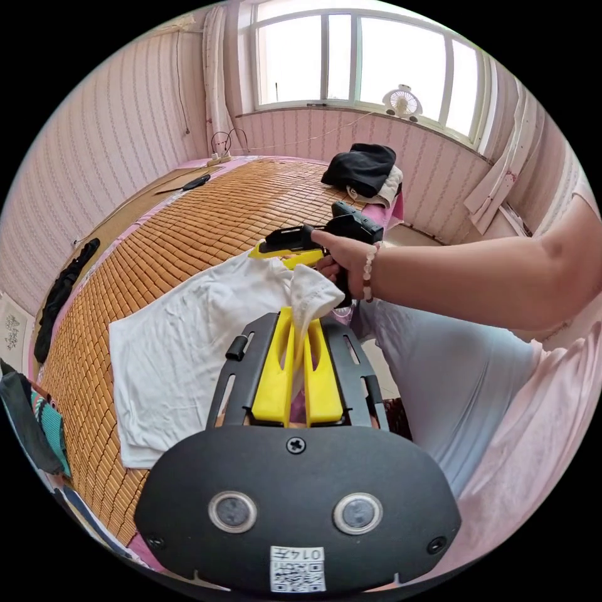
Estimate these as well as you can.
Comparing how far the spot at (408, 209) and the spot at (436, 194) are from the camera, the nearer is the spot at (436, 194).
The z-distance from the camera to the spot at (190, 338) is 28.0 centimetres.
The depth of the spot at (345, 444) is 4.5 centimetres.
The spot at (309, 185) sits 60.7 centimetres from the camera.
Seen from the camera, the spot at (241, 295) lies at a depth of 32.9 centimetres.
Measured point to point, the spot at (241, 295) and the spot at (419, 381) are 34.4 centimetres apart.
In camera coordinates, the spot at (419, 381) has a depth of 22.5 centimetres.
